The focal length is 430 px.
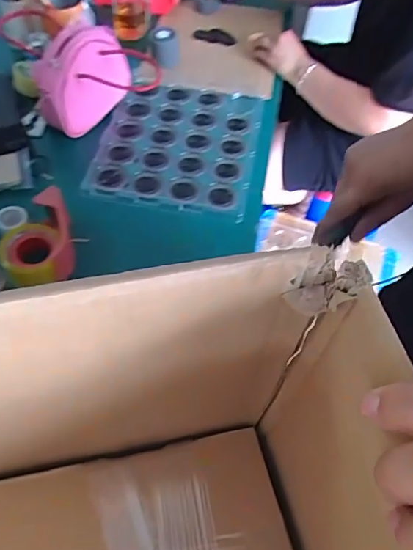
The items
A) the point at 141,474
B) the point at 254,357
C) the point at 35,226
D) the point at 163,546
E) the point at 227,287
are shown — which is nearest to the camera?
the point at 227,287

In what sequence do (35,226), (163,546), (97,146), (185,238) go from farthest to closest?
(97,146)
(185,238)
(35,226)
(163,546)

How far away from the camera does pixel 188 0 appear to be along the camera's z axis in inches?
46.09

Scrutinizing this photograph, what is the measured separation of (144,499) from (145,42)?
997mm

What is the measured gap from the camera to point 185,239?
0.781 metres

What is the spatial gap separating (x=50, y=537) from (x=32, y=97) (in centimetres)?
88.3

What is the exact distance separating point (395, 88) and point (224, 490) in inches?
34.25

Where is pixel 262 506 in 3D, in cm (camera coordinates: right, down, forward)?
(4.4, 18.6, 32.5)

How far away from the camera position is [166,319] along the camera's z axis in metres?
0.208

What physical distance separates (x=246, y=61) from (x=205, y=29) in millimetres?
142

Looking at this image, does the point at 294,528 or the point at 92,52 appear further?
the point at 92,52

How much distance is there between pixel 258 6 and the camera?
1165mm

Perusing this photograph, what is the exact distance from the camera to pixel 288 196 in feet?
4.511

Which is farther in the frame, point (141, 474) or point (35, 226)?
point (35, 226)

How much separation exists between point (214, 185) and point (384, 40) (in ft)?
1.602

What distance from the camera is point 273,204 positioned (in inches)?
54.07

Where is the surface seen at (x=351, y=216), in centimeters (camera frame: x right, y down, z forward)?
(14.7, -5.5, 46.6)

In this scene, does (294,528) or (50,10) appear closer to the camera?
(294,528)

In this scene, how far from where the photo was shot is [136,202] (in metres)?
0.798

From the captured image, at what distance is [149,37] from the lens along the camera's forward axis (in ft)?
3.407

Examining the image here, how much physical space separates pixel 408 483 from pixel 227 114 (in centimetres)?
90.1

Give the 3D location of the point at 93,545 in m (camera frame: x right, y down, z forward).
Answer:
(-0.087, 0.207, 0.298)

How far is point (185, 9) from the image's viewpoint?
1.139 metres
